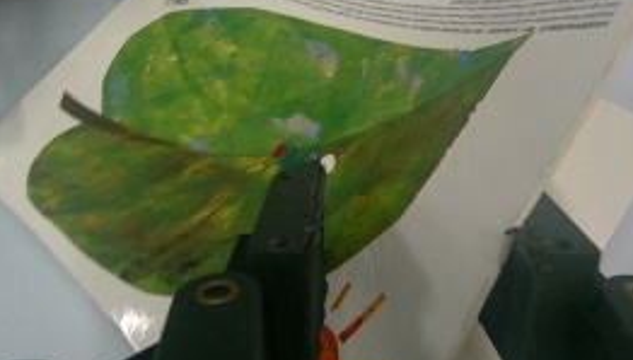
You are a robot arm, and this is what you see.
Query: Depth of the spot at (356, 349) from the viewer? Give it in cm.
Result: 9.2cm
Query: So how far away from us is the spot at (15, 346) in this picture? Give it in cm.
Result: 16.7cm
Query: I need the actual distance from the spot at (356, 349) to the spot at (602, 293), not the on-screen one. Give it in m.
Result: 0.043m
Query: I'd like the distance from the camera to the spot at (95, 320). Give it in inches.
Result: 6.5in
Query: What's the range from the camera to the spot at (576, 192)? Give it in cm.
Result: 14.3cm
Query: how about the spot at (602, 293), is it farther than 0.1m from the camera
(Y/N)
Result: N
